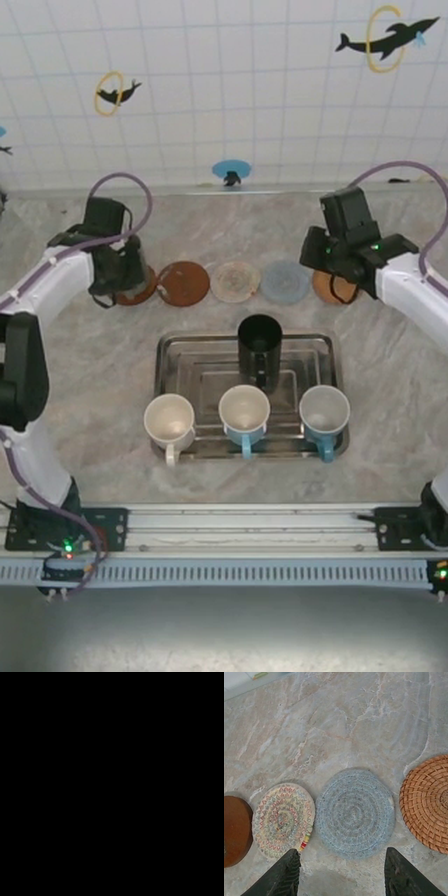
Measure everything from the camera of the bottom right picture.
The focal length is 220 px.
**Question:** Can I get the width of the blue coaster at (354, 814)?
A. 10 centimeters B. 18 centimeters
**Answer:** A. 10 centimeters

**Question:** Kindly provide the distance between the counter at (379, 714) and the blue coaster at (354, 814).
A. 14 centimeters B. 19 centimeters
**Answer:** A. 14 centimeters

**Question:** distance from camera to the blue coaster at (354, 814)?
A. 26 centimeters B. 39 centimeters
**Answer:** A. 26 centimeters

